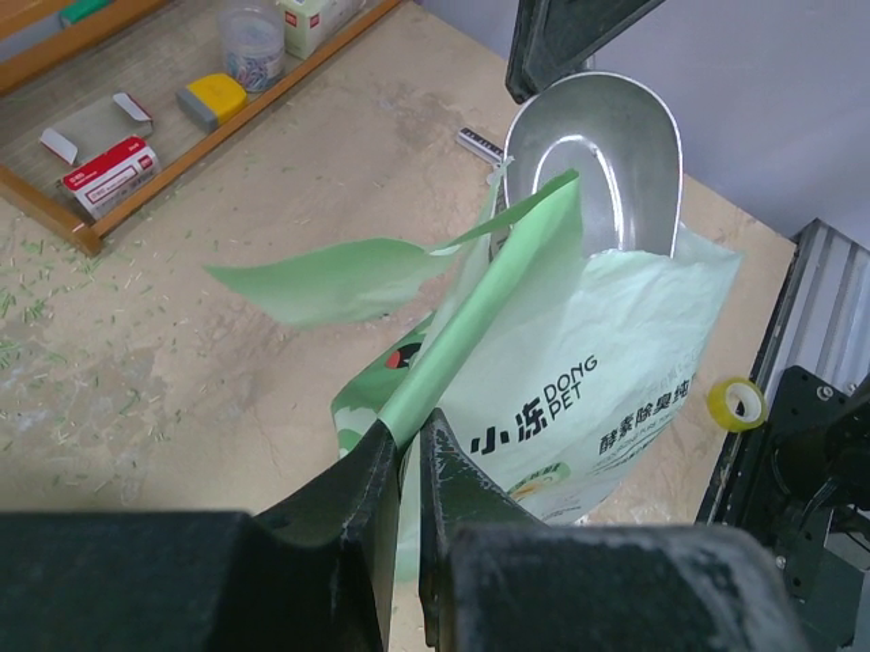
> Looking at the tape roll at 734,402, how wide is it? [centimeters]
5.3 cm
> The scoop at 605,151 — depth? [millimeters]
250 mm
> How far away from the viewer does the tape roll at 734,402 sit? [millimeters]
483 mm
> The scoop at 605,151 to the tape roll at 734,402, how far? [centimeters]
33.8 cm
